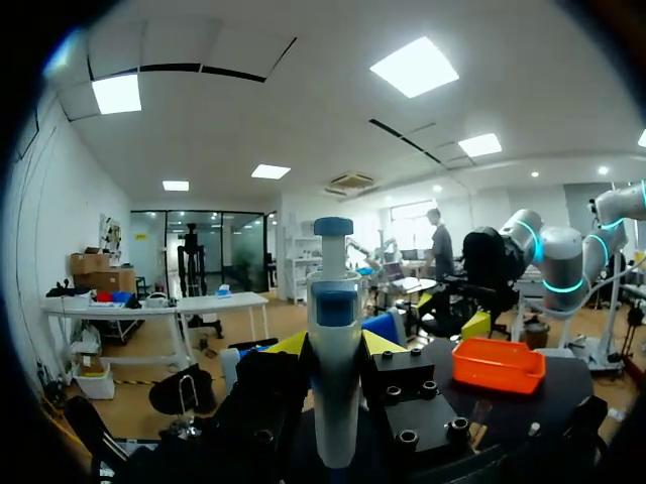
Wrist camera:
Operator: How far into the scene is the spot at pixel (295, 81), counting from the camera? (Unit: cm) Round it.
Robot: approximately 142 centimeters
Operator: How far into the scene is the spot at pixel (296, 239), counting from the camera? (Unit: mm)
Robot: approximately 4722 millimeters
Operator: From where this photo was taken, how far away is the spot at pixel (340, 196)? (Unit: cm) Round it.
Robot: approximately 530 centimeters
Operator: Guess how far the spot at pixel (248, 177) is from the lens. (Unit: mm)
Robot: approximately 3722 millimeters
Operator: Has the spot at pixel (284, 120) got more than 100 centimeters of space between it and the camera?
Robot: yes
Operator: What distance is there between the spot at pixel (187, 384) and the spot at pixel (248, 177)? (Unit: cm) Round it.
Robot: approximately 377 centimeters
